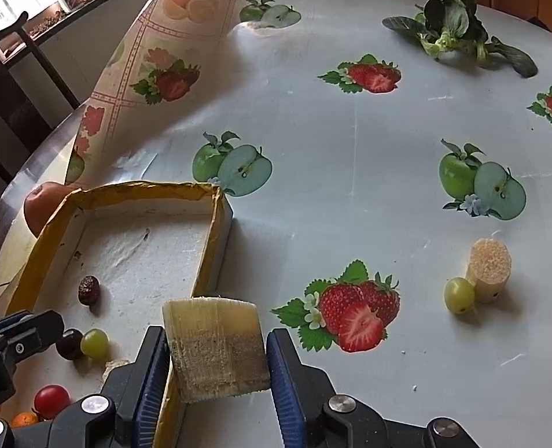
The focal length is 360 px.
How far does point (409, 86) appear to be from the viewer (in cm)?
36.1

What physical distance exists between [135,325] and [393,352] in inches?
8.26

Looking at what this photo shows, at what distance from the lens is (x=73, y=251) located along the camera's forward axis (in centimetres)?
34.3

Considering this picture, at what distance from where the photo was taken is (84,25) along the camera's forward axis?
3.377 ft

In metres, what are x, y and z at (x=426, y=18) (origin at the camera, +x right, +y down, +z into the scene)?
(0.209, -0.270, 0.386)

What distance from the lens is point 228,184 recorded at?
1.167 ft

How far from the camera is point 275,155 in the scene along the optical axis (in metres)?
0.356

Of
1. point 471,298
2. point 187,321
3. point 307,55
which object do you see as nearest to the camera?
point 187,321

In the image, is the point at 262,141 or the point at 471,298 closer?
the point at 471,298

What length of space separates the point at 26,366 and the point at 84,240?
153 mm

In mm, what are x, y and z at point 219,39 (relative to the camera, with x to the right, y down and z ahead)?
(-71, -265, 456)

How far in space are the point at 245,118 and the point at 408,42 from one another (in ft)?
0.790

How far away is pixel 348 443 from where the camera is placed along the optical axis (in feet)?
0.218

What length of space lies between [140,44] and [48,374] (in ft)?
1.396

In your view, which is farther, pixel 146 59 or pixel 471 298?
pixel 146 59

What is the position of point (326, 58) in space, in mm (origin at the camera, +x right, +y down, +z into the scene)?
(67, -201, 399)

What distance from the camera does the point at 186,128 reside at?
404mm

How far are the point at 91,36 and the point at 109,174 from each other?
1035mm

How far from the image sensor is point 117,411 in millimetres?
70

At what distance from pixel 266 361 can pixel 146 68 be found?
45.2cm

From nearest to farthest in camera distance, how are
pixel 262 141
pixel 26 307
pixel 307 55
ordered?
pixel 26 307
pixel 262 141
pixel 307 55

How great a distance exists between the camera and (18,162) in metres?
1.016

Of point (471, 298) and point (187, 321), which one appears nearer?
point (187, 321)
